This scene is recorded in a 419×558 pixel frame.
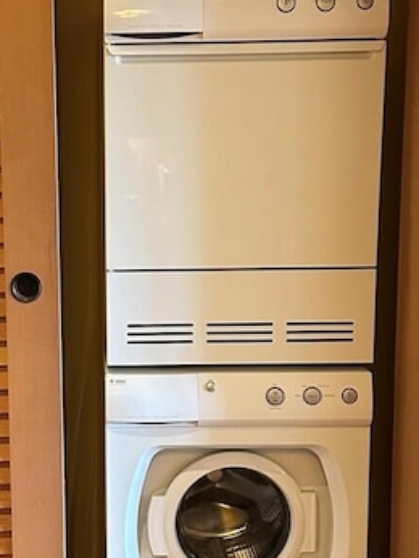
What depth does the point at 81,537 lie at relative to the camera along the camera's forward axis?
8.08 feet

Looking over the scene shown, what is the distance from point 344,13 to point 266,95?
7.8 inches

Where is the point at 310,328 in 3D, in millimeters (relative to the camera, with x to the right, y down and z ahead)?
(193, 96, 1871)

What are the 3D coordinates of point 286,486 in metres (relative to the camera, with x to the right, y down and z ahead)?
(0.15, 0.42, 1.94)

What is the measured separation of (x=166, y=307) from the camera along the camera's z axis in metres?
1.83

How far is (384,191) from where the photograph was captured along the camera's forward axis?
92.6 inches

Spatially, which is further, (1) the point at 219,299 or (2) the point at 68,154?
(2) the point at 68,154

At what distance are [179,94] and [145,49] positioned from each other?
10 centimetres

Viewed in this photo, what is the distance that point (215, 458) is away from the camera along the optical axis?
6.28 feet

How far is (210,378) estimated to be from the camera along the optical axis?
1.86 metres

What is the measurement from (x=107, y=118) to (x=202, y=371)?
53 centimetres

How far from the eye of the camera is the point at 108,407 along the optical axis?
1.84m

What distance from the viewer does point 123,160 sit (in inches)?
69.8

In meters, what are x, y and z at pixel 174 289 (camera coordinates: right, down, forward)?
(-0.07, 0.02, 1.83)

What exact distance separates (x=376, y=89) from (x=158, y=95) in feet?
1.31

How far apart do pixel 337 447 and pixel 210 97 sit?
0.73 m

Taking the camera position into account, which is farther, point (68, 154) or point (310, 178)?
point (68, 154)

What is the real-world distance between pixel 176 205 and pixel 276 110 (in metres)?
0.26

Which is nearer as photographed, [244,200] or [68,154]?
[244,200]

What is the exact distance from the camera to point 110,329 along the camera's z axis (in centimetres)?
184

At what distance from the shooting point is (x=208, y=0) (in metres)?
1.71
